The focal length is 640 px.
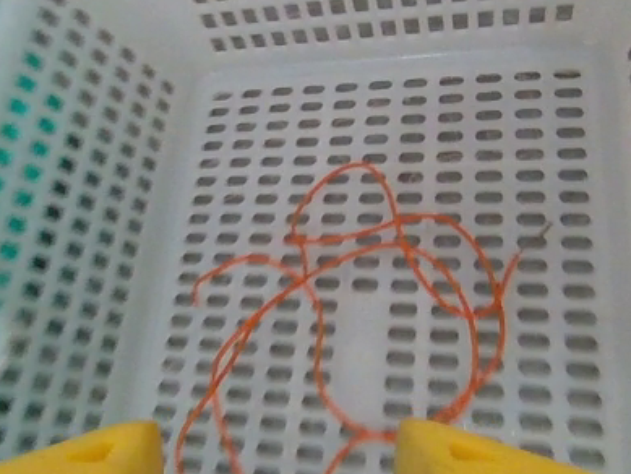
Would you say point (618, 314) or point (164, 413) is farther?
point (164, 413)

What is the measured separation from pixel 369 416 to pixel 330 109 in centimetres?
13.6

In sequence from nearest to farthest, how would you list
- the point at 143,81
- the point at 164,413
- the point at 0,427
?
1. the point at 0,427
2. the point at 164,413
3. the point at 143,81

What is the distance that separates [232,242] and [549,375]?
138 mm

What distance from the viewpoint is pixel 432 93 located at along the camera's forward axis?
281 millimetres

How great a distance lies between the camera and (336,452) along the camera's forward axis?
0.779ft

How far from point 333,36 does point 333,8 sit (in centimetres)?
1.5

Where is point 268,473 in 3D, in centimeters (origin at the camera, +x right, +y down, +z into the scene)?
(-1.8, 8.9, 24.2)

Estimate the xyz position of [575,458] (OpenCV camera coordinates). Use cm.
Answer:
(8.8, 7.5, 22.2)

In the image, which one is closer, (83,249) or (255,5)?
(83,249)

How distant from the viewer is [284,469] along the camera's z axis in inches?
9.43

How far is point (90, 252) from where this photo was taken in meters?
0.253

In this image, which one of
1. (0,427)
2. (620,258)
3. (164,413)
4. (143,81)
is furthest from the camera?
(143,81)

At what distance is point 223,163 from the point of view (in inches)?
11.63

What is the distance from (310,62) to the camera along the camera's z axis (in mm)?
301

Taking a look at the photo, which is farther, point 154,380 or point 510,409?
point 154,380

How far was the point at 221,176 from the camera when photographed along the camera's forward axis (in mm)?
294

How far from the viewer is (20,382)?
0.222m

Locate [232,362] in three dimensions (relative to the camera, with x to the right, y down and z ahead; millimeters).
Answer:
(-31, 47, 236)

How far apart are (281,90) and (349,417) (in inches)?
6.11

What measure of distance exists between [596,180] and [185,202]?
0.174m

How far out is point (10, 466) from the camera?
0.073m

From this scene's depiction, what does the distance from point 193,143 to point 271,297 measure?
0.089 m
